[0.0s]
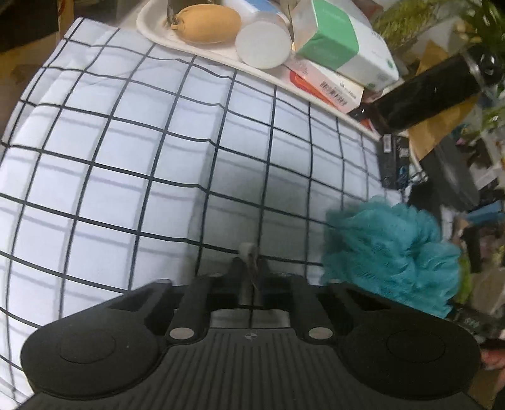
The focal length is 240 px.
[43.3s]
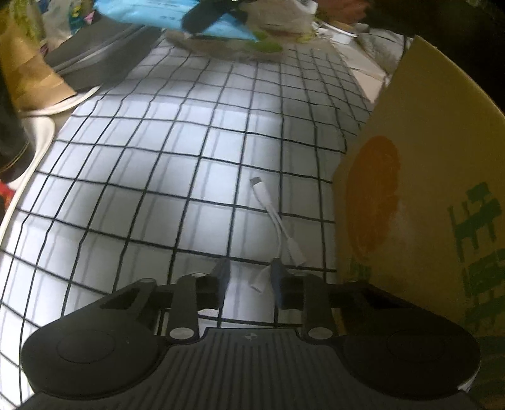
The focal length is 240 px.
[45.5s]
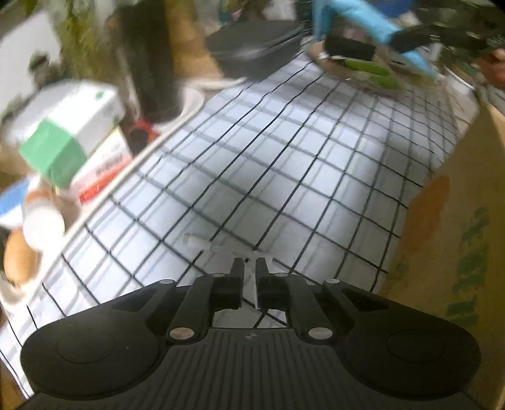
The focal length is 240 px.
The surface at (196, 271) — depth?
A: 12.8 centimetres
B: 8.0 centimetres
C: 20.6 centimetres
C
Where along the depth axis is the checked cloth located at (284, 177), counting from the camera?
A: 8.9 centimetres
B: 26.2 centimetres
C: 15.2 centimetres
B
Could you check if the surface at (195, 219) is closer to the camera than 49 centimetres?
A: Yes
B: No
A
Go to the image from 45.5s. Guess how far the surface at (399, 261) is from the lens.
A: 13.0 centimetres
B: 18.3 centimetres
B
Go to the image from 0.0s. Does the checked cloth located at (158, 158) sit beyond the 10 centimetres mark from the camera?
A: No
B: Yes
B
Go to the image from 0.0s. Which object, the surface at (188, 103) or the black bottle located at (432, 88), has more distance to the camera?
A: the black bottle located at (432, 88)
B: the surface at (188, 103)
A
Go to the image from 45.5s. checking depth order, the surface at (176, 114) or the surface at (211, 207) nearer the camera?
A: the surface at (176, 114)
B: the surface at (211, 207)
B
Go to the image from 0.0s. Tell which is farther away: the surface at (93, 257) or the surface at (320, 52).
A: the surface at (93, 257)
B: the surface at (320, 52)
B
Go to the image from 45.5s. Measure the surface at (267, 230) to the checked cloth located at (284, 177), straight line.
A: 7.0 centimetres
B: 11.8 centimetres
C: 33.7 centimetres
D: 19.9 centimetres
A
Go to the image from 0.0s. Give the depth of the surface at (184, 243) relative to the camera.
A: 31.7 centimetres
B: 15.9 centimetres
B
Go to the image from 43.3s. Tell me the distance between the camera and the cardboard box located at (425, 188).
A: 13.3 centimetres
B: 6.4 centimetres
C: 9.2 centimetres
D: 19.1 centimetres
C
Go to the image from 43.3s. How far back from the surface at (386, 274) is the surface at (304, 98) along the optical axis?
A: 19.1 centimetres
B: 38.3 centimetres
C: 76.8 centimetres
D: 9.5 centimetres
A
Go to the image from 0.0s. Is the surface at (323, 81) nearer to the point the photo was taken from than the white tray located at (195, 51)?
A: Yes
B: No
B
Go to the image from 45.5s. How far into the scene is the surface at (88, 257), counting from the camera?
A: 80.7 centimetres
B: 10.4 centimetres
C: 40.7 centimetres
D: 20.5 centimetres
D
